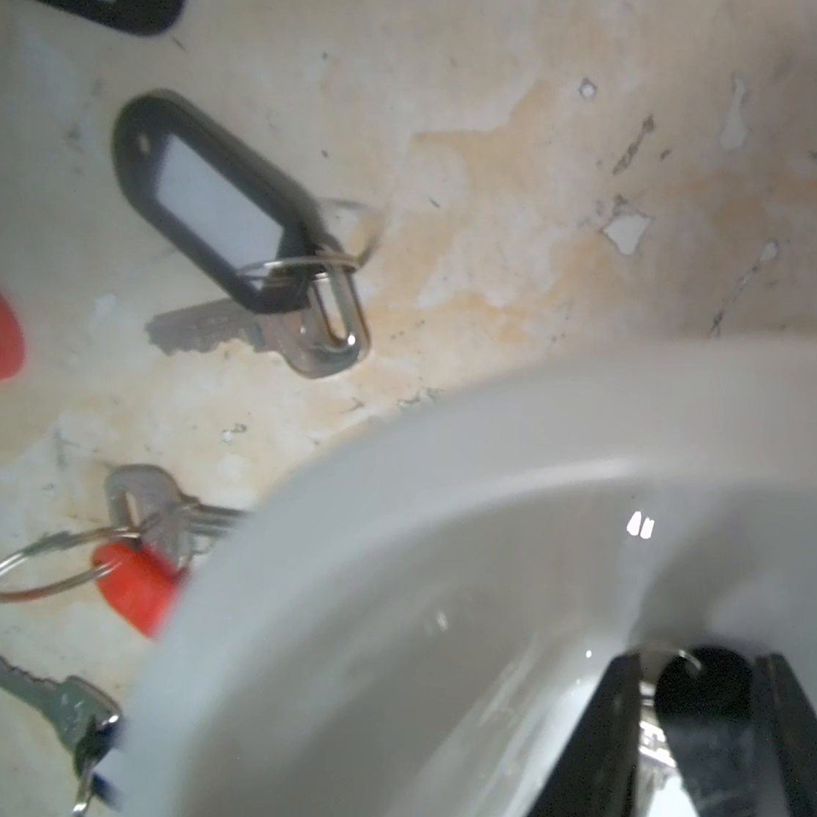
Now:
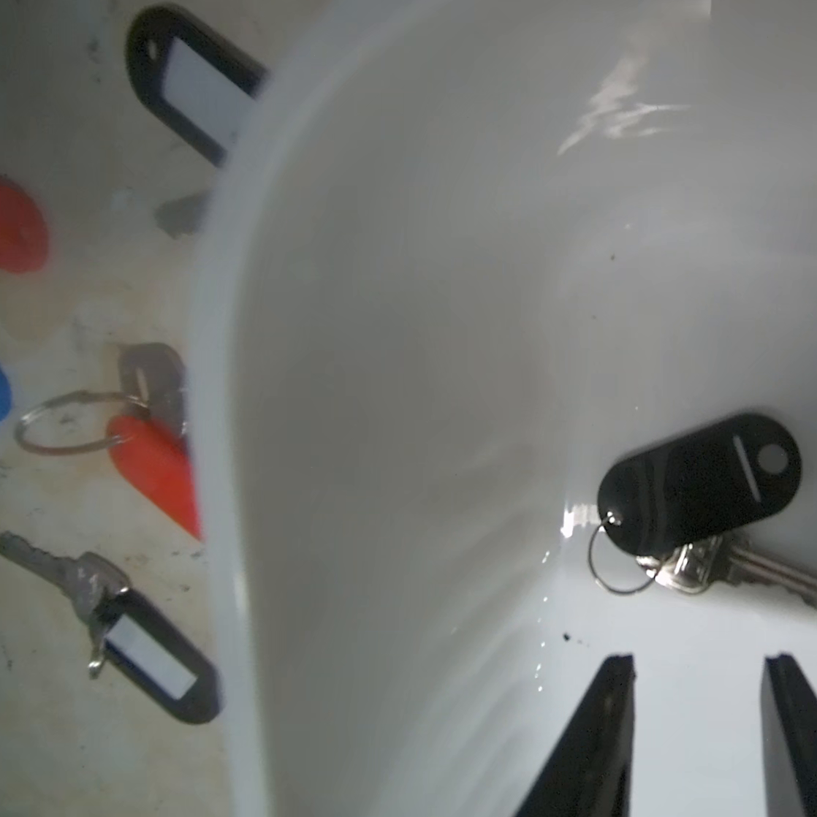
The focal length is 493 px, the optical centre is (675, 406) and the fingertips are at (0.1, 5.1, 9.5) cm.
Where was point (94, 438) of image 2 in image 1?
[78, 570]
